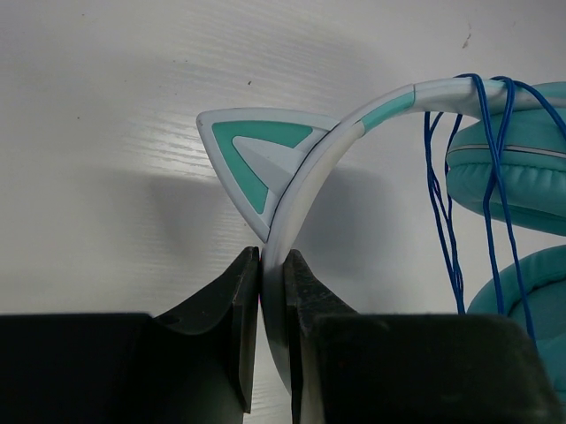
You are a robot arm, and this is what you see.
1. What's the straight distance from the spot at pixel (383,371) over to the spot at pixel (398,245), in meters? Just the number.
0.245
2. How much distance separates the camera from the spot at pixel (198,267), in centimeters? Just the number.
19.6
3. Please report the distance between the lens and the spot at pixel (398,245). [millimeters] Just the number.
263
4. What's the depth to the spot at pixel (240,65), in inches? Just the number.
8.2
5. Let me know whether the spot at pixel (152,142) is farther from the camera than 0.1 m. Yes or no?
Yes
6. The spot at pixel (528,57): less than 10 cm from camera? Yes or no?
No
